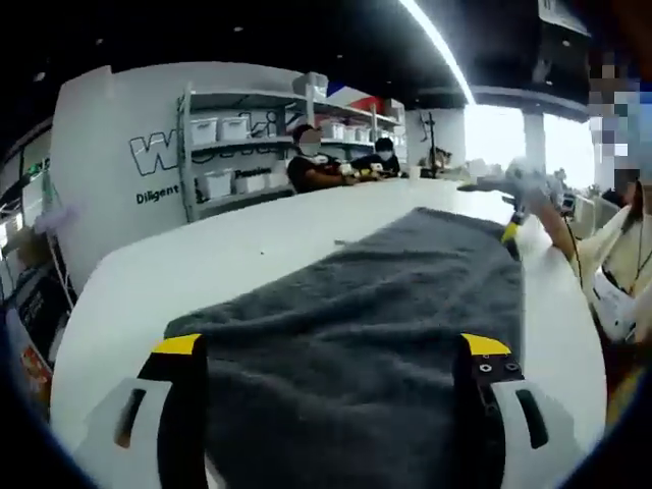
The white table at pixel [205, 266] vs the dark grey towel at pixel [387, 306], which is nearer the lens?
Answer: The dark grey towel, by the look of it.
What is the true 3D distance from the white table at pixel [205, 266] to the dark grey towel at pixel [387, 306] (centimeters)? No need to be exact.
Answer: ~34 cm
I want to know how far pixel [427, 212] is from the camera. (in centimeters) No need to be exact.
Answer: 57 cm.
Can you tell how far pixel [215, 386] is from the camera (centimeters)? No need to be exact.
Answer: The depth is 13 cm.
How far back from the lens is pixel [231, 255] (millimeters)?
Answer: Looks like 420 mm.
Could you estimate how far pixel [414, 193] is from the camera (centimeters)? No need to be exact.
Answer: Roughly 97 cm.
